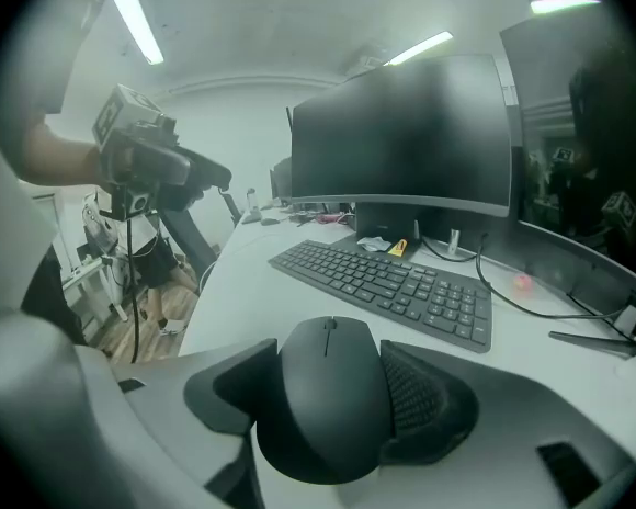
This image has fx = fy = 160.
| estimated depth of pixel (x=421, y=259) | 33 cm |
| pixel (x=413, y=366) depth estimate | 5 cm |
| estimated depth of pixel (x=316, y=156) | 42 cm |
